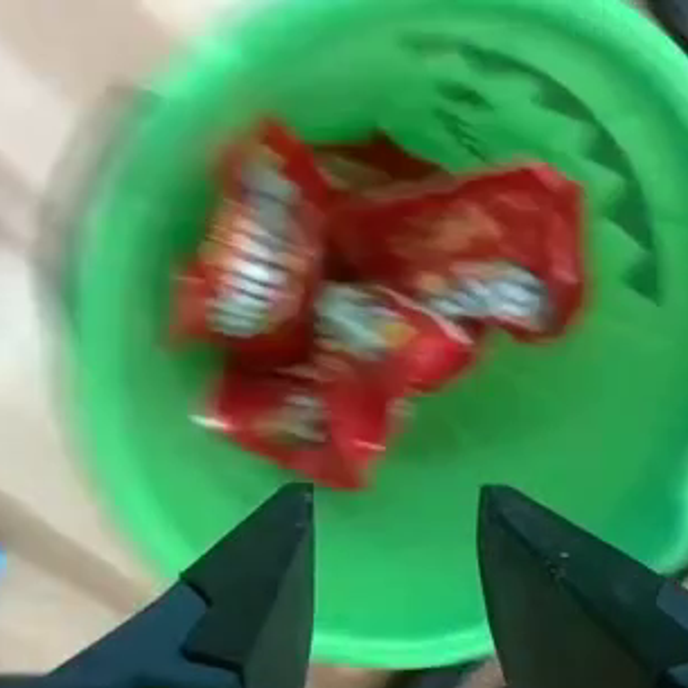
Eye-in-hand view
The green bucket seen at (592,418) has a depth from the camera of 22.6 centimeters.
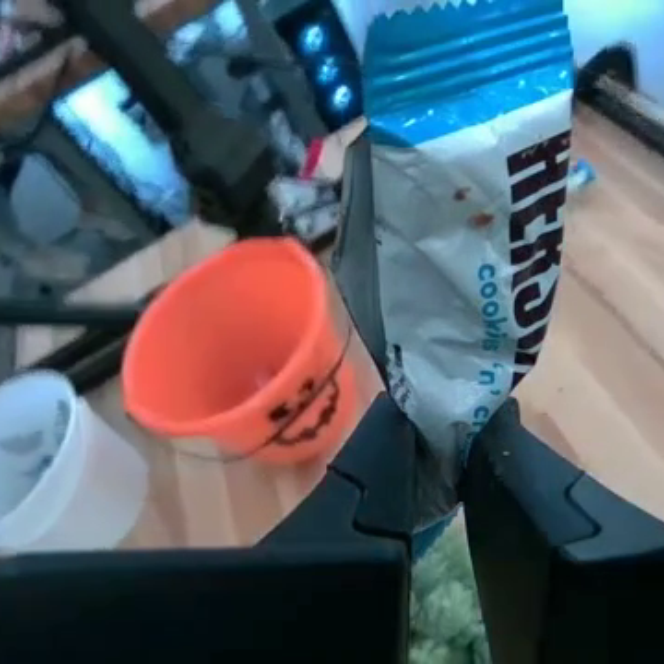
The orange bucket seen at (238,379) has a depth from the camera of 53.6 centimeters.
